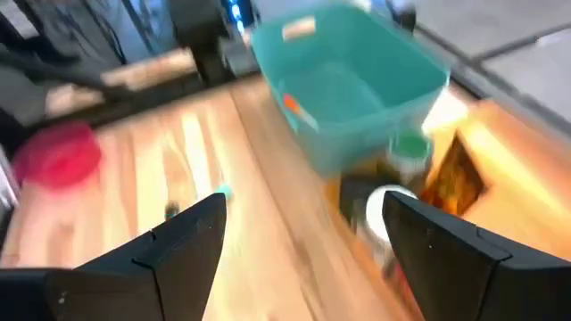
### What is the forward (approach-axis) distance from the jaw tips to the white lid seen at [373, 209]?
12.3 cm

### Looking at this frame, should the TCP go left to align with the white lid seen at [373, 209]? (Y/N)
N

